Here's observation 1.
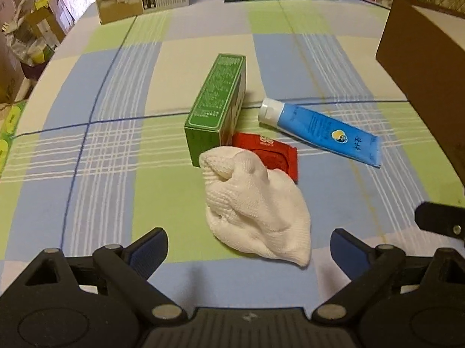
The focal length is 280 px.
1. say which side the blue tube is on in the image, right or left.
right
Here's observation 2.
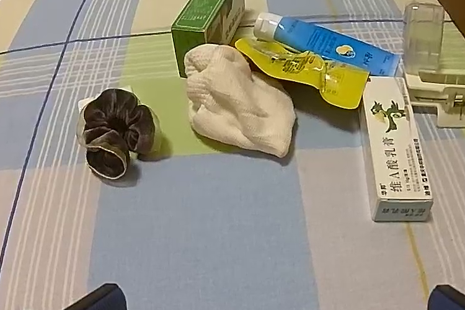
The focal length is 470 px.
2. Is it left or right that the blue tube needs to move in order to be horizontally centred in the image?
left
